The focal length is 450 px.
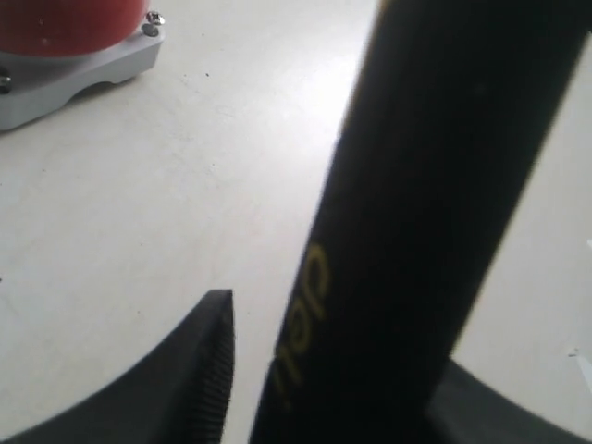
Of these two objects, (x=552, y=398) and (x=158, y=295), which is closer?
(x=158, y=295)

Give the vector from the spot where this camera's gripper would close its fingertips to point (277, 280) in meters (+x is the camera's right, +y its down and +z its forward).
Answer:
(-0.010, 0.007, 0.103)

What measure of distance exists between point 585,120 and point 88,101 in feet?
1.632

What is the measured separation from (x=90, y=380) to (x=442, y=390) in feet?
0.458

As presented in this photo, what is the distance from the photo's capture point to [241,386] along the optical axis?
194 millimetres

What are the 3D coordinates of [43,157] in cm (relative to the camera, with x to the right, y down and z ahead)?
(-10.4, -1.8, 19.0)

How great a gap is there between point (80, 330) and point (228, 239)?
74 mm

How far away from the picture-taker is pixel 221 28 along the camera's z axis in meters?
0.273

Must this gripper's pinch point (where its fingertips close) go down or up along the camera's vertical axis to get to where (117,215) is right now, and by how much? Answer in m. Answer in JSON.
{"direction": "up", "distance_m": 0.026}

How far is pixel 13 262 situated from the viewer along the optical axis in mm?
169

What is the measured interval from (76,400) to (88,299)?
0.118ft

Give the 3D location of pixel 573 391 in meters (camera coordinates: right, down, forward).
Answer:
(0.186, 0.127, 0.306)

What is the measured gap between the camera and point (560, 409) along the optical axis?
0.955 ft

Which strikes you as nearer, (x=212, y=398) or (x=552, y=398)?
(x=212, y=398)

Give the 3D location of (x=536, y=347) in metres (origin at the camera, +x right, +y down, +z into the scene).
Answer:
(0.160, 0.096, 0.304)

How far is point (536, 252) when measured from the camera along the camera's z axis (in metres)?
0.348

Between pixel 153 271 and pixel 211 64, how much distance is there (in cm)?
12.5

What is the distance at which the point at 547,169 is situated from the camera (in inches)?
16.02

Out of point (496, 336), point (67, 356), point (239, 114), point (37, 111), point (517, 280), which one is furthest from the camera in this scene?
point (517, 280)

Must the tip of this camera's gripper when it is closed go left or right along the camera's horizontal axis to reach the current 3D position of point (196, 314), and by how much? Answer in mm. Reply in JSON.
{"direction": "left", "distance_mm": 23}

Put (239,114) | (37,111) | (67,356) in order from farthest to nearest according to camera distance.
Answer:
(239,114) > (37,111) > (67,356)

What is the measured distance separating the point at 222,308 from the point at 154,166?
128 millimetres

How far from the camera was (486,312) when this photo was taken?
0.957ft

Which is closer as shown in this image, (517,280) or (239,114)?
(239,114)

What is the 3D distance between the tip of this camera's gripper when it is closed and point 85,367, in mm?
96

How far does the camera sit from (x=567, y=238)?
379 mm

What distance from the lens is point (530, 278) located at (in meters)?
0.330
